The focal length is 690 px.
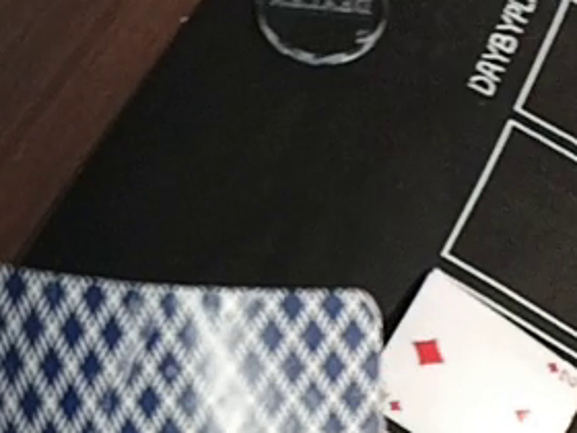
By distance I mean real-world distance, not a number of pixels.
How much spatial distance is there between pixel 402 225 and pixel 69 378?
250 millimetres

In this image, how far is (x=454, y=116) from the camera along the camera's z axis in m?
0.305

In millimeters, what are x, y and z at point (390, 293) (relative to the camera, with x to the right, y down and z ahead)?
(43, 32, 287)

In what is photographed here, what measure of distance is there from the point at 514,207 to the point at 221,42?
0.500 ft

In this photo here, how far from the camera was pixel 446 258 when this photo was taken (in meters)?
0.290

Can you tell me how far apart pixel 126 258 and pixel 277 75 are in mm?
107

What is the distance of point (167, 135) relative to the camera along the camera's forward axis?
1.012 ft

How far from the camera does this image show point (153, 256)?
11.60 inches

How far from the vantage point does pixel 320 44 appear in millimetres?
314

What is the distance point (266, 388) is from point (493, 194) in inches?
9.87

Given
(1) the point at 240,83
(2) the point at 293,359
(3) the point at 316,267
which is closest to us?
(2) the point at 293,359

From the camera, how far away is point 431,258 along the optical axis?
0.952 feet

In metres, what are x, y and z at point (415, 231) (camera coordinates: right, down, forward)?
(0.054, 0.006, 0.293)

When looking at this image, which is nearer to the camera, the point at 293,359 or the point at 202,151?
the point at 293,359

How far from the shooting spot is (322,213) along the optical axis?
0.297 metres

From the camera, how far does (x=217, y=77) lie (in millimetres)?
315

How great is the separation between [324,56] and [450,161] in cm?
7.3

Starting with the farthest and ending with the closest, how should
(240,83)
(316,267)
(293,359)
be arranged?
(240,83) → (316,267) → (293,359)

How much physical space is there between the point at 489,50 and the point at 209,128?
13.6 centimetres

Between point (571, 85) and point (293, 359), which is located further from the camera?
point (571, 85)

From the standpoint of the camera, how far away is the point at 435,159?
0.301m

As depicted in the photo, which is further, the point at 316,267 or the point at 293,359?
the point at 316,267

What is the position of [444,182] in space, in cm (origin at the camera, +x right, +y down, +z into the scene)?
(6.8, -1.5, 29.8)
